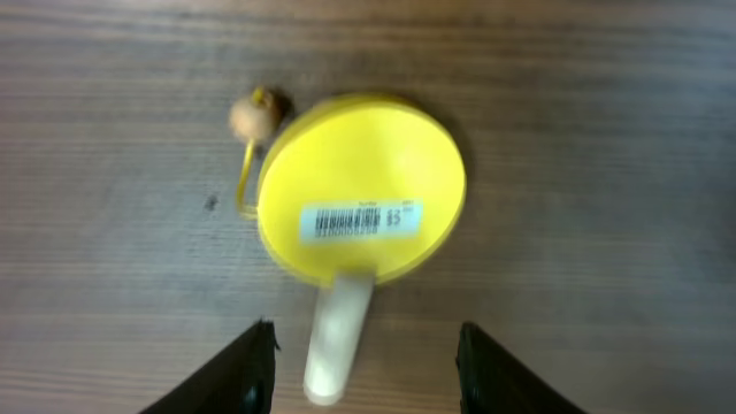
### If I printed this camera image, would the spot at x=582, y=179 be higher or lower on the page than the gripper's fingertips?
In the camera image, the spot at x=582, y=179 appears higher than the gripper's fingertips.

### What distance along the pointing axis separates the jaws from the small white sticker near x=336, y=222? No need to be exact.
It's 1 cm.

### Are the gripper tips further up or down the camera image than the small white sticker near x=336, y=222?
The gripper tips are further down in the camera image.

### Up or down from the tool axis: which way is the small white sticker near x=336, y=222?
Move the gripper up.

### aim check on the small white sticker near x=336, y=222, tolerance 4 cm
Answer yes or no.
yes

